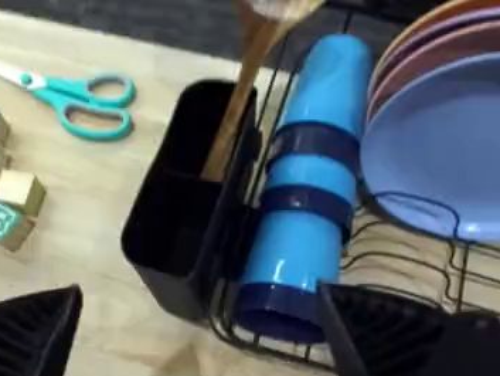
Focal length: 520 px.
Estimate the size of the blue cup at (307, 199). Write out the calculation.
Real size ≈ 26.1 cm
Edge pixels: (276, 336), (346, 35)
Size in the image = sqrt((346 - 276)^2 + (336 - 35)^2) = 309 px
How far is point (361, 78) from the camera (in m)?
0.423
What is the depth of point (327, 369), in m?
0.419
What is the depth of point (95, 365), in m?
0.429
